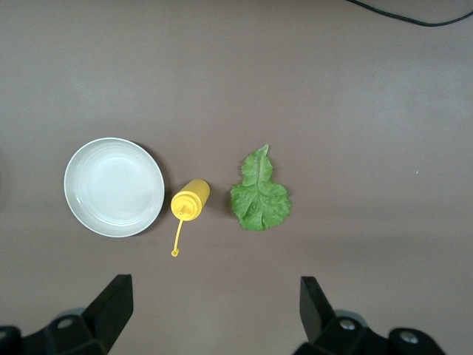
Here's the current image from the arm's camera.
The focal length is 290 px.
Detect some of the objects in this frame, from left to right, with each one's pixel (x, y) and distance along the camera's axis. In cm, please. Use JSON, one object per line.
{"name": "white plate", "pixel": [113, 186], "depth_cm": 57.7}
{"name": "yellow squeeze bottle", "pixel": [188, 203], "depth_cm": 42.7}
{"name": "green leaf", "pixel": [259, 203], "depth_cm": 56.5}

